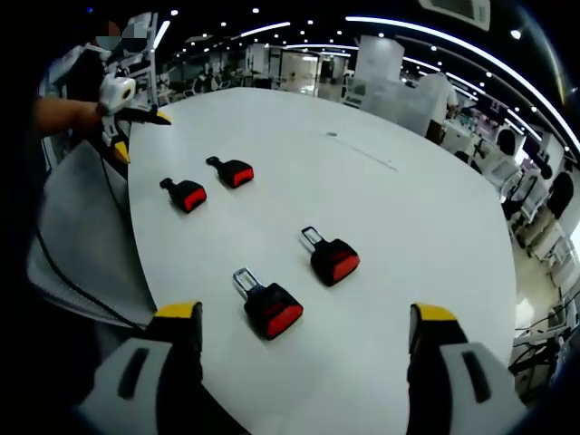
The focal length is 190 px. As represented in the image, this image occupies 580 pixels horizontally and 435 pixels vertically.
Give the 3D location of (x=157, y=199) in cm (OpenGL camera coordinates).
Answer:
(-28.4, 4.5, -31.6)

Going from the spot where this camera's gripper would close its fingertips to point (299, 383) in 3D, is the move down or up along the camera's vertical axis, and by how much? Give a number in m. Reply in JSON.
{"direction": "down", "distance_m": 0.105}

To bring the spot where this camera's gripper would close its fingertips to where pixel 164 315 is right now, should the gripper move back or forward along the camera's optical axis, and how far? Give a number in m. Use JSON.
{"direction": "back", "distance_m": 0.060}

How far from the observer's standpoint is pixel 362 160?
0.479 metres

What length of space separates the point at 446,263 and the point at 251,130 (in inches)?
25.78

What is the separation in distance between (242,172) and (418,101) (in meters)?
1.176

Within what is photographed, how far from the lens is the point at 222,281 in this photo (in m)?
0.221

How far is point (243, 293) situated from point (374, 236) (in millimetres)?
215

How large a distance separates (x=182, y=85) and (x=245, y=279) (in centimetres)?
538.9

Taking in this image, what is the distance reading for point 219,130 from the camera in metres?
0.587

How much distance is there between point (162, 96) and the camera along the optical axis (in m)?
3.032

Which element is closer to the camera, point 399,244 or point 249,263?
point 249,263

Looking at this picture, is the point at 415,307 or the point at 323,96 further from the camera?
the point at 323,96

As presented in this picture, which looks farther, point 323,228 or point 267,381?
point 323,228

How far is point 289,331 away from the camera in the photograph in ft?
0.614

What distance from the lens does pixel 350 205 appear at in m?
0.342

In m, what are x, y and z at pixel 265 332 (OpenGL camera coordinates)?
(-0.031, -0.114, -0.173)

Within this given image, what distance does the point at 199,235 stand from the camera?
0.876ft

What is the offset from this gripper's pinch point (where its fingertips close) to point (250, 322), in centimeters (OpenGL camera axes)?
(-5.5, -5.1, -6.4)

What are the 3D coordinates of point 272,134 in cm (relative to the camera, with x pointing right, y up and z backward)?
(-7.5, 27.4, -55.8)

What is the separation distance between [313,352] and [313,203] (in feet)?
0.787

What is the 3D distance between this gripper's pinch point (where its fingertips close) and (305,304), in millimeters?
93

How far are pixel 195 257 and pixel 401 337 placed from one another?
0.294 m

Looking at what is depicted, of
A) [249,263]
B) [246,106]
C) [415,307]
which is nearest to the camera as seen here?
[415,307]

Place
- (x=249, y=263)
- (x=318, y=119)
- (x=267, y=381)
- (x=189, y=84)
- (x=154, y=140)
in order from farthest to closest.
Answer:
1. (x=189, y=84)
2. (x=318, y=119)
3. (x=154, y=140)
4. (x=249, y=263)
5. (x=267, y=381)

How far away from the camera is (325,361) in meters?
0.164

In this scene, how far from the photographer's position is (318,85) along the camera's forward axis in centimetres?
416.5
